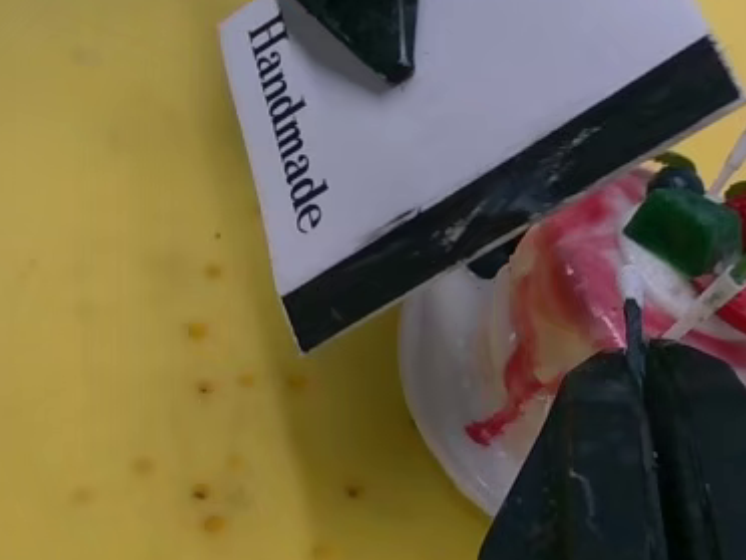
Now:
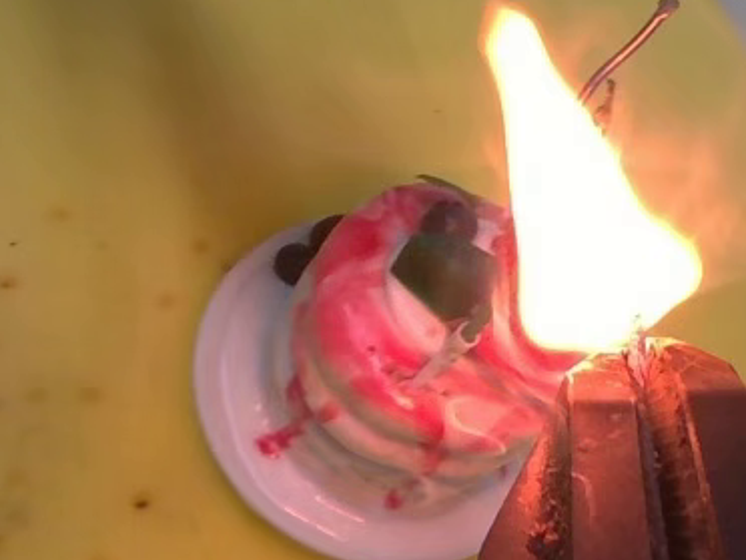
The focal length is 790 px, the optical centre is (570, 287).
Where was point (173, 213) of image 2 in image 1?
hidden
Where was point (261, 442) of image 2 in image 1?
[472, 431]
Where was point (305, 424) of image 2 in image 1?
[525, 405]
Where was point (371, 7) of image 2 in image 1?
hidden
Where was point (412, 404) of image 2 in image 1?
hidden
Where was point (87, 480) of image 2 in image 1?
[300, 467]
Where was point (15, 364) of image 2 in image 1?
[226, 347]
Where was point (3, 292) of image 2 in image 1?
[211, 278]
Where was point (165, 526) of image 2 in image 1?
[378, 518]
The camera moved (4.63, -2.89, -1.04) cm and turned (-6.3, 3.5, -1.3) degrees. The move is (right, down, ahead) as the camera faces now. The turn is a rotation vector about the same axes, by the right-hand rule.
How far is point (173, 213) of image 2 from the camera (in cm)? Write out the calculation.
Same point in image 1: hidden, so can't triangulate
Estimated depth ~ 25.1 cm
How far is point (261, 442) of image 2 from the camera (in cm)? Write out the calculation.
Same point in image 1: (472, 431)
Lens distortion: small
With the camera's turn undone = (472, 431) rotated by (6.3, -3.5, 1.3) degrees = (422, 341)
Parallax in x = 422 - 261 = 161 px
Pixels from centre = 422 - 570 = -148 px
Depth = (focal length * move right - pixels from centre * move ahead) / parallax = (790 * 4.63 - (-148) * (-1.04)) / 161 = (3657.7 - 153.92) / 161 = 3503.78 / 161 = 21.8 cm
